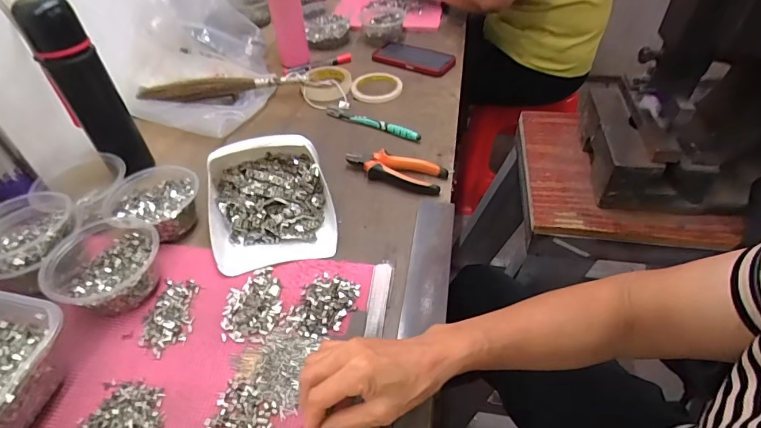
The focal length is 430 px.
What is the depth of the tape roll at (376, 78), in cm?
83.4
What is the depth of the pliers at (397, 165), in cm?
63.7
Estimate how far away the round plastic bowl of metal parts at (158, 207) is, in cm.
58.3
